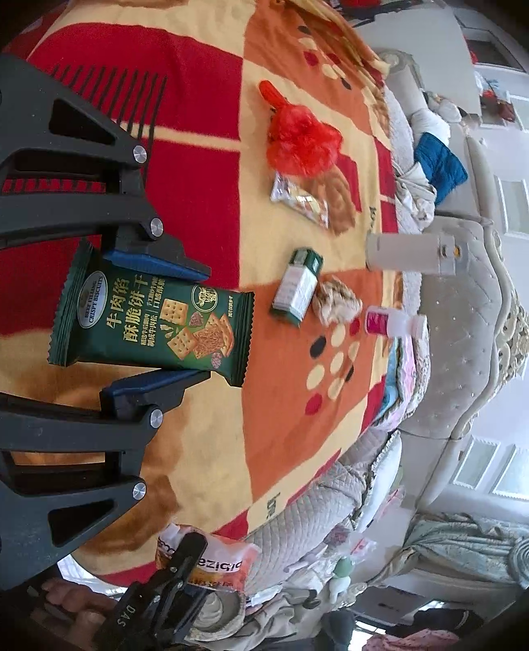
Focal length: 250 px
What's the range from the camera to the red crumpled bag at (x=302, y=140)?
It's roughly 17.4 cm from the lens.
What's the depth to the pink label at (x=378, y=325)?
Maybe 38.8 cm.
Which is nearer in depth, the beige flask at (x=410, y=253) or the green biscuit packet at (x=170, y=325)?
Closer: the green biscuit packet
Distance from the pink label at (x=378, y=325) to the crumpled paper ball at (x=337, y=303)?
The distance is about 16.3 cm.
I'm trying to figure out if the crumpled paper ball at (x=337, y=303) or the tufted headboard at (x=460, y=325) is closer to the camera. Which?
The crumpled paper ball.
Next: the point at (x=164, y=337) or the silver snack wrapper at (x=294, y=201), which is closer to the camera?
That's the point at (x=164, y=337).
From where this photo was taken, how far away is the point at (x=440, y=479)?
About 127.8 cm.
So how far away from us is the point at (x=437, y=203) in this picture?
Its depth is about 119.4 cm.
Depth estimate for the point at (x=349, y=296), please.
28.3 cm from the camera.
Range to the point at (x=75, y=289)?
Estimated at 7.4 cm.
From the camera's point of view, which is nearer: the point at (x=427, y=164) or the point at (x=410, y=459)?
The point at (x=427, y=164) is nearer the lens.
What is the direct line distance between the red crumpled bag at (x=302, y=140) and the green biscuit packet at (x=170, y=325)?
Roughly 18.9 cm in a straight line.
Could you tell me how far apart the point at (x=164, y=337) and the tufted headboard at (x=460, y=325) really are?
It comes to 161.6 cm.
